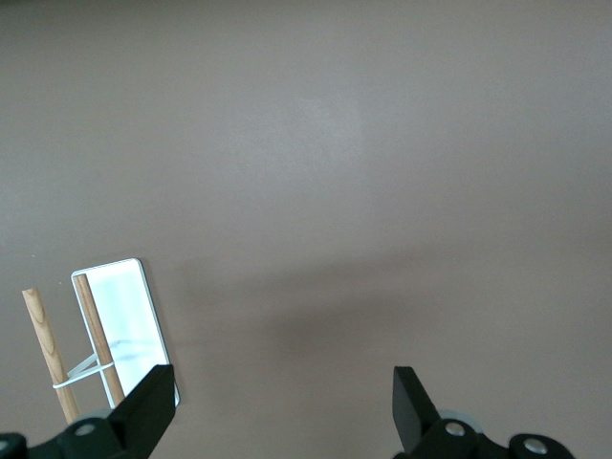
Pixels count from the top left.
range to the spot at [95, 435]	10.3 cm
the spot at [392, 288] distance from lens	53.9 cm
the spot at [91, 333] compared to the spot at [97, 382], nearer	the spot at [91, 333]
